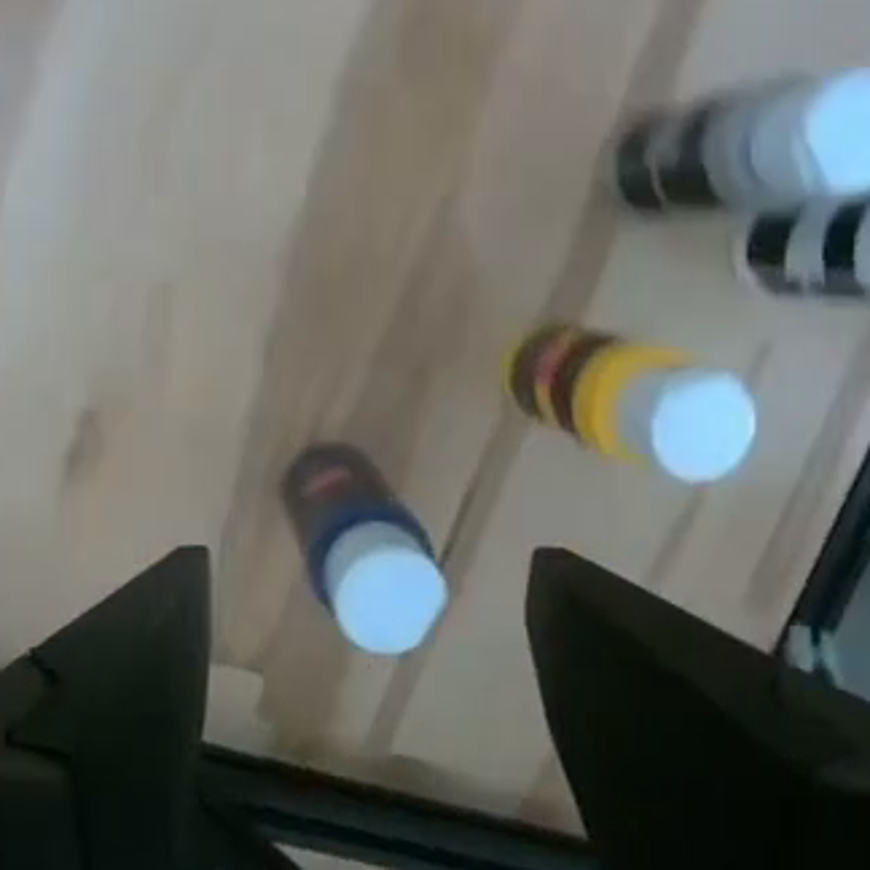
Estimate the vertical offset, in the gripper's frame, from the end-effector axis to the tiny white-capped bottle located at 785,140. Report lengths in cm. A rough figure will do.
up: 5 cm

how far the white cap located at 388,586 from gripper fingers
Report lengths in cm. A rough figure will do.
roughly 10 cm

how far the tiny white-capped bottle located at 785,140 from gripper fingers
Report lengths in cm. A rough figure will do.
roughly 17 cm

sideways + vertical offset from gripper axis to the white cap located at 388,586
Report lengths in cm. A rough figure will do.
right: 1 cm, then down: 5 cm

